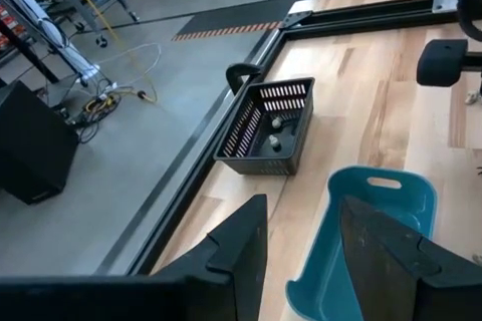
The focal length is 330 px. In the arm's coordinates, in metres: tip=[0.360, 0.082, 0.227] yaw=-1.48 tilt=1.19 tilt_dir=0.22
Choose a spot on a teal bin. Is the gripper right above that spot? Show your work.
Teal bin: pixel (322, 299)
Where the gripper would land: below the image
Gap right in the image ≈ -0.036 m
Gap up in the image ≈ 0.065 m
Image right, in the arm's axes = (cos(yaw), sin(yaw)) = (cos(-1.48), sin(-1.48)) = (0.091, -0.996)
Image up, in the arm's axes = (-sin(yaw), cos(yaw)) = (0.996, 0.091)
Move = gap right × image right + gap up × image up = -0.036 × (0.091, -0.996) + 0.065 × (0.996, 0.091) = (0.061, 0.042) m
Goal = tip + move = (0.360, 0.082) + (0.061, 0.042) = (0.421, 0.124) m
Length of the move = √(0.061² + 0.042²) = 0.074 m
Lined up (within 0.02 m)? 0.074 ≥ 0.02, so no
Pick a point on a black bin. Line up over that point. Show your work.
Black bin: pixel (277, 99)
Where the gripper would land: below the image
Gap right in the image ≈ -0.068 m
Gap up in the image ≈ 0.366 m
Image right, in the arm's axes = (cos(yaw), sin(yaw)) = (cos(-1.48), sin(-1.48)) = (0.091, -0.996)
Image up, in the arm's axes = (-sin(yaw), cos(yaw)) = (0.996, 0.091)
Move = gap right × image right + gap up × image up = -0.068 × (0.091, -0.996) + 0.366 × (0.996, 0.091) = (0.358, 0.101) m
Goal = tip + move = (0.360, 0.082) + (0.358, 0.101) = (0.718, 0.183) m
Length of the move = √(0.358² + 0.101²) = 0.372 m
Already lined up (within 0.02 m)? 0.372 ≥ 0.02, so no
